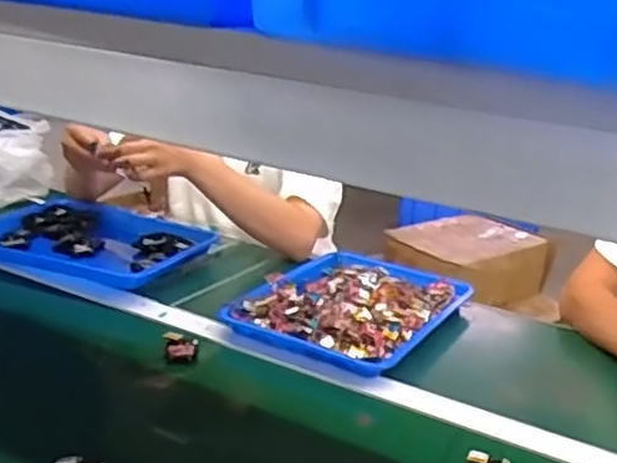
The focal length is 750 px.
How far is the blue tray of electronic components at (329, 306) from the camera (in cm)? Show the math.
Edges: (218, 317), (471, 292)
Real size ~ 34.1 cm
Size in pixels = sqrt((471 - 218)**2 + (317 - 292)**2) = 254 px
Distance from the camera = focal length * real size / size in pixels = 750 * 34.1 / 254 = 100.7 cm
